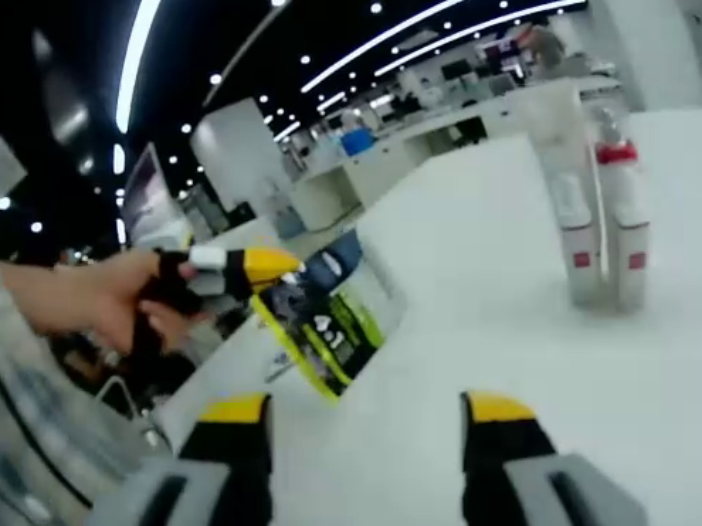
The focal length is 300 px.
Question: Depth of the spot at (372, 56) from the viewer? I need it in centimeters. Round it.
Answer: 482 cm

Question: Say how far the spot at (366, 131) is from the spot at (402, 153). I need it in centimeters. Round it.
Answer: 66 cm

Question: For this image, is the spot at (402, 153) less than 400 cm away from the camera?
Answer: yes

